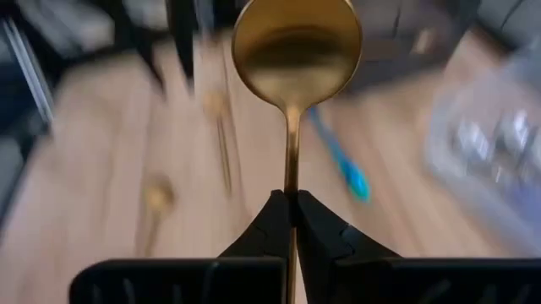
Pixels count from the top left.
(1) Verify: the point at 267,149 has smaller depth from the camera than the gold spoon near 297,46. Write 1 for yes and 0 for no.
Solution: 0
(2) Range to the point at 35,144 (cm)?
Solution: 46.0 cm
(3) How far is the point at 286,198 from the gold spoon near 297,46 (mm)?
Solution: 56 mm
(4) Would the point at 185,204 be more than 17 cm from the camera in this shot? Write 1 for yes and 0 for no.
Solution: 1
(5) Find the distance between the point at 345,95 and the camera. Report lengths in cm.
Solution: 39.9 cm
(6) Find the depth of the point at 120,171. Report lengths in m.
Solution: 0.391 m
